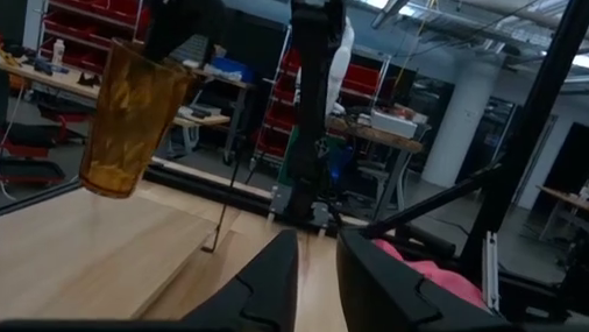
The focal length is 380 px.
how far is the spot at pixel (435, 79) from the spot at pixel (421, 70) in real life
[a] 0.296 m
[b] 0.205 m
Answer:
[b] 0.205 m
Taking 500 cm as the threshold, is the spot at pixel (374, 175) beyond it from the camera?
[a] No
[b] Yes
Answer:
[a] No
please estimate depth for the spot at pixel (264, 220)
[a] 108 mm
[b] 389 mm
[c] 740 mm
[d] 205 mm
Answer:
[c] 740 mm
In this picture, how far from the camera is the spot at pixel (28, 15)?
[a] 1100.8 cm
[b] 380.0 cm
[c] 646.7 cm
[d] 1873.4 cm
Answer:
[b] 380.0 cm
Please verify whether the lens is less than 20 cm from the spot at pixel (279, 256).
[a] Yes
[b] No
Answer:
[a] Yes
